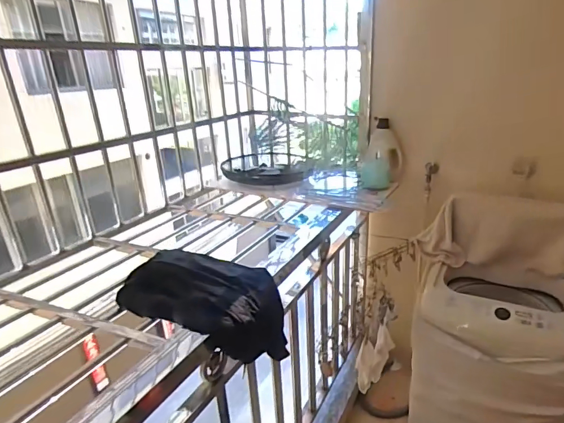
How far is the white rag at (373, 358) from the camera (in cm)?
132.3
